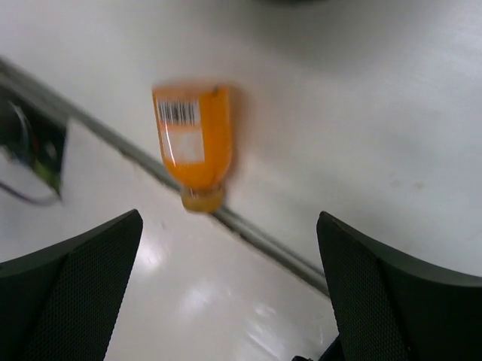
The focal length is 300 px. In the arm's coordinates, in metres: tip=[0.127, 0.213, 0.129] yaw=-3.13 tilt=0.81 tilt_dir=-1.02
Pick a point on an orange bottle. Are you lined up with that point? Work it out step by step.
Orange bottle: pixel (192, 135)
Where the gripper would land if lowered straight down: (302, 177)
Gap right in the image ~ -0.069 m
Gap up in the image ~ 0.037 m
Image right, in the arm's axes = (cos(yaw), sin(yaw)) = (cos(-3.13), sin(-3.13)) = (-1.000, -0.012)
Image up, in the arm's axes = (-sin(yaw), cos(yaw)) = (0.012, -1.000)
Move = gap right * image right + gap up * image up = -0.069 * (-1.000, -0.012) + 0.037 * (0.012, -1.000) = (0.069, -0.036) m
Target = tip + move = (0.127, 0.213) + (0.069, -0.036) = (0.196, 0.177) m
Distance to move = sqrt(0.069**2 + (-0.036)**2) = 0.078 m
Lined up (within 0.02 m)? 0.078 >= 0.02, so no
